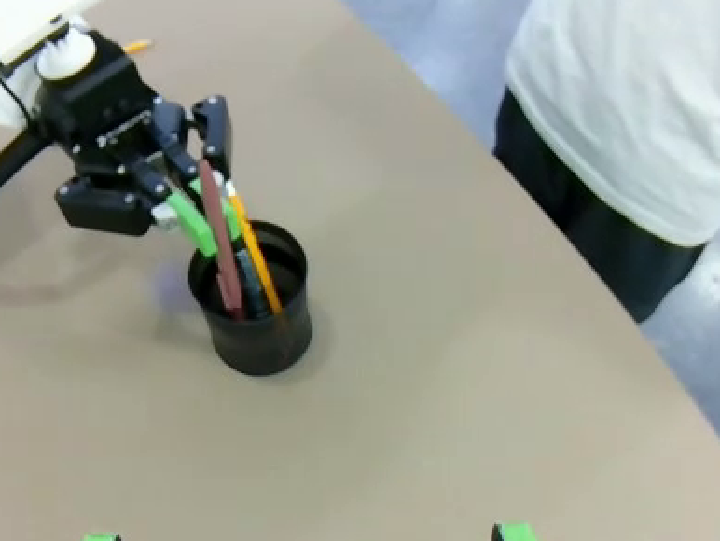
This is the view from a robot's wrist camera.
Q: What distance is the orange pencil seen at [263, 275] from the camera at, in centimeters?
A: Roughly 46.9 cm from the viewpoint.
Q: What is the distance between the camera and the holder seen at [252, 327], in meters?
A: The depth is 0.457 m.
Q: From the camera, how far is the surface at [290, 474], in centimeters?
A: The depth is 48.7 cm.
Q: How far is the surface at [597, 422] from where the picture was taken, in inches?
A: 20.2 in.
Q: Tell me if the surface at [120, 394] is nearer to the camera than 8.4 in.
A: nope
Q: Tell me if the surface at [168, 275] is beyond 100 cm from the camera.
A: nope
